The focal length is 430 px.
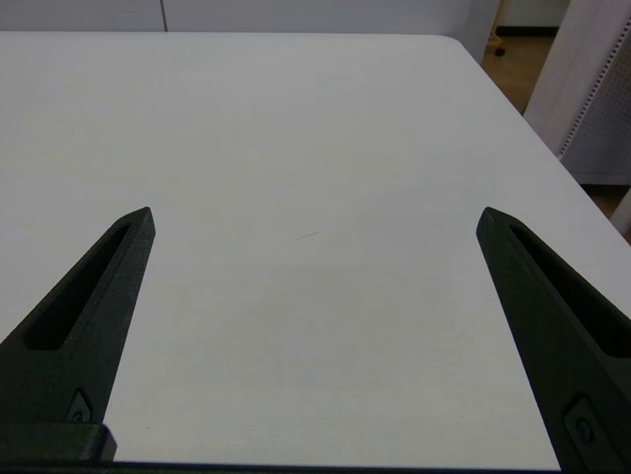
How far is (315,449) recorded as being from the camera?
0.218 m

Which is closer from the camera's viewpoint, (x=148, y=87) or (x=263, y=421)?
(x=263, y=421)

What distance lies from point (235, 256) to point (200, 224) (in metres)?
0.043

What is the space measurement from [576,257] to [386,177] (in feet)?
0.502

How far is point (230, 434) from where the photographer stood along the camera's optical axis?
0.719 feet

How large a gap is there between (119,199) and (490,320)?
0.289 metres

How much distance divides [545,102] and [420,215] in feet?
4.179

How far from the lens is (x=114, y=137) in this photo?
39.6 centimetres

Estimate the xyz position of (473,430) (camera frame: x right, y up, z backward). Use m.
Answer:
(0.083, -0.103, -0.232)

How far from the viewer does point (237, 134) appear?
412 mm

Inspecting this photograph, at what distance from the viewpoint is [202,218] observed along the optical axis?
0.326 meters

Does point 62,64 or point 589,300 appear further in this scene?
point 62,64

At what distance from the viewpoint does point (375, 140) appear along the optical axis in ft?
1.368

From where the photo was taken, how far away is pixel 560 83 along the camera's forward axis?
1.307 metres

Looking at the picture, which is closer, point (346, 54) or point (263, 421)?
point (263, 421)

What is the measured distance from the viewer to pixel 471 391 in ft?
0.811

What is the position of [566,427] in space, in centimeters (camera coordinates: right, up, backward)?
(5.2, -4.0, -9.3)

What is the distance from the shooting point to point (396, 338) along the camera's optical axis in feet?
0.873

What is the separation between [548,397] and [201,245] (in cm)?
25.0

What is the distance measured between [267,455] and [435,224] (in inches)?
8.26

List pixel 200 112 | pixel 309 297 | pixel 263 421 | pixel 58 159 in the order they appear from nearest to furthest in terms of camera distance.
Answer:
pixel 263 421
pixel 309 297
pixel 58 159
pixel 200 112

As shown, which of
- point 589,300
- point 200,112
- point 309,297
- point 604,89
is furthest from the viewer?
point 604,89

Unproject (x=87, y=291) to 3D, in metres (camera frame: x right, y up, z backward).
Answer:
(-0.054, -0.013, -0.095)
